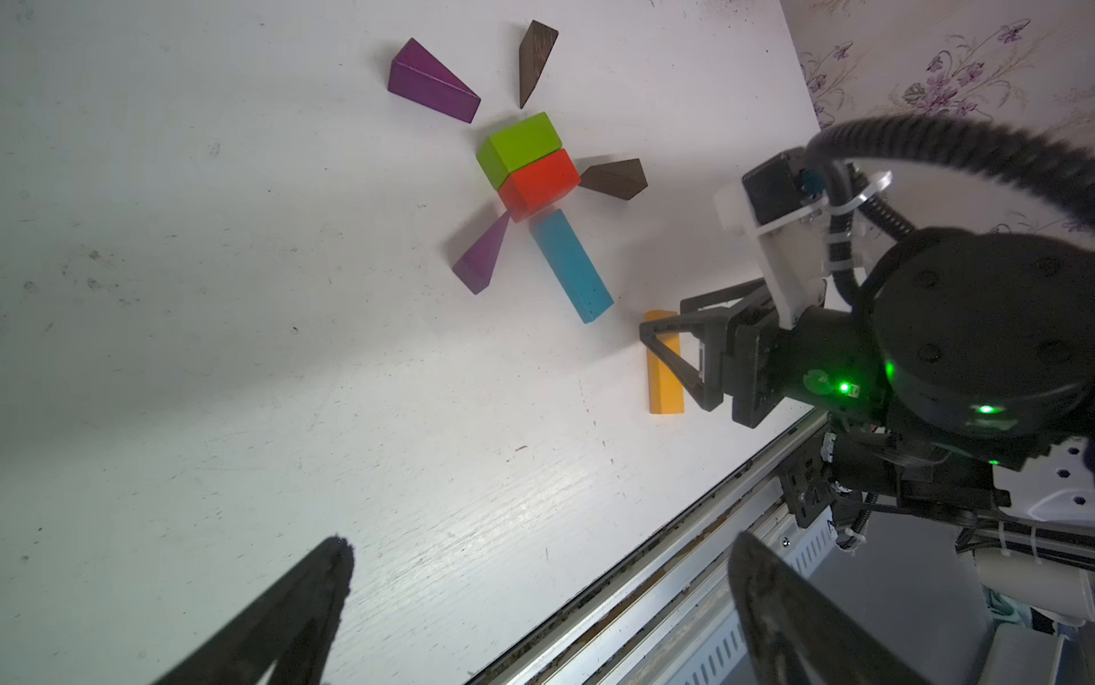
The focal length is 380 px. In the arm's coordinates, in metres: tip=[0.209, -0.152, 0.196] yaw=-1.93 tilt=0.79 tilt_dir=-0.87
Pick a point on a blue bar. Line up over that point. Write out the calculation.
Blue bar: at (571, 267)
Where the gripper would land: (420, 469)
Gap right in the image: about 0.111 m
Gap up in the image: about 0.148 m
Image right, in the arm's axes = (cos(yaw), sin(yaw)) = (cos(-1.93), sin(-1.93)) = (-0.352, -0.936)
Image up, in the arm's axes = (-sin(yaw), cos(yaw)) = (0.936, -0.352)
Move = gap right * image right + gap up * image up = 0.111 * (-0.352, -0.936) + 0.148 * (0.936, -0.352) = (0.099, -0.156) m
Target = tip + move = (0.209, -0.152) + (0.099, -0.156) = (0.308, -0.308) m
Distance to move = sqrt(0.099^2 + (-0.156)^2) = 0.185 m
Lined up before moving (within 0.02 m)? 0.185 >= 0.02, so no
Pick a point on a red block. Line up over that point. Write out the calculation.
Red block: at (542, 180)
Where the gripper would land: (420, 469)
Gap right in the image: about 0.077 m
Gap up in the image: about 0.203 m
Image right, in the arm's axes = (cos(yaw), sin(yaw)) = (cos(-1.93), sin(-1.93)) = (-0.352, -0.936)
Image up, in the arm's axes = (-sin(yaw), cos(yaw)) = (0.936, -0.352)
Move = gap right * image right + gap up * image up = 0.077 * (-0.352, -0.936) + 0.203 * (0.936, -0.352) = (0.163, -0.144) m
Target = tip + move = (0.209, -0.152) + (0.163, -0.144) = (0.372, -0.296) m
Distance to move = sqrt(0.163^2 + (-0.144)^2) = 0.217 m
Lined up before moving (within 0.02 m)? 0.217 >= 0.02, so no
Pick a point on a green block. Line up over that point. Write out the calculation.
Green block: at (521, 145)
Where the gripper would land: (420, 469)
Gap right in the image: about 0.058 m
Gap up in the image: about 0.226 m
Image right, in the arm's axes = (cos(yaw), sin(yaw)) = (cos(-1.93), sin(-1.93)) = (-0.352, -0.936)
Image up, in the arm's axes = (-sin(yaw), cos(yaw)) = (0.936, -0.352)
Move = gap right * image right + gap up * image up = 0.058 * (-0.352, -0.936) + 0.226 * (0.936, -0.352) = (0.191, -0.134) m
Target = tip + move = (0.209, -0.152) + (0.191, -0.134) = (0.400, -0.286) m
Distance to move = sqrt(0.191^2 + (-0.134)^2) = 0.233 m
Lined up before moving (within 0.02 m)? 0.233 >= 0.02, so no
